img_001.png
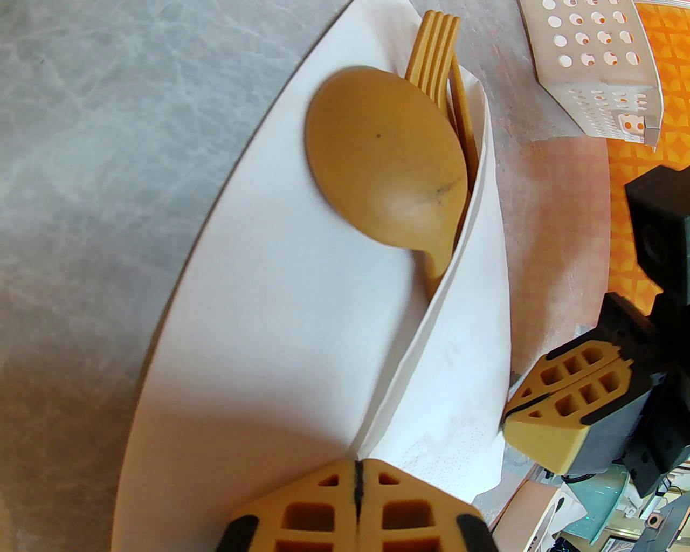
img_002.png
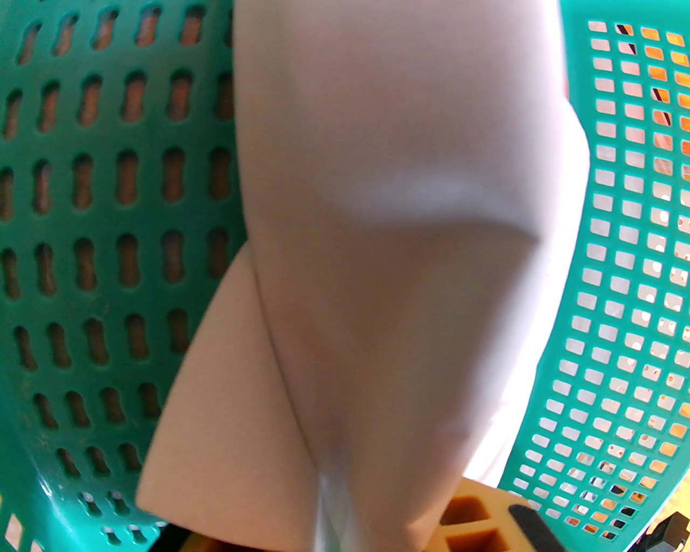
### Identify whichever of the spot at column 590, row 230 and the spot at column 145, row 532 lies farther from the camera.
My answer is the spot at column 590, row 230.

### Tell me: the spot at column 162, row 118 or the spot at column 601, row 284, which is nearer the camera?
Closer: the spot at column 162, row 118

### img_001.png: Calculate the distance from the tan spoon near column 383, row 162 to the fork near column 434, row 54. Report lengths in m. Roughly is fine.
Estimated: 0.04 metres.

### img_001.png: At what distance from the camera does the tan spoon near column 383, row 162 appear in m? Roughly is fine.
Looks like 0.07 metres.

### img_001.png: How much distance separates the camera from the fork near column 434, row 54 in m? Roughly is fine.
It's 0.08 metres away.

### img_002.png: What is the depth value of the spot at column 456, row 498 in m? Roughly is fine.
Around 0.07 metres.

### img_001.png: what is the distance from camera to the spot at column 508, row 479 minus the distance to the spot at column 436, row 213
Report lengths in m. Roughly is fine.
Close to 0.14 metres.

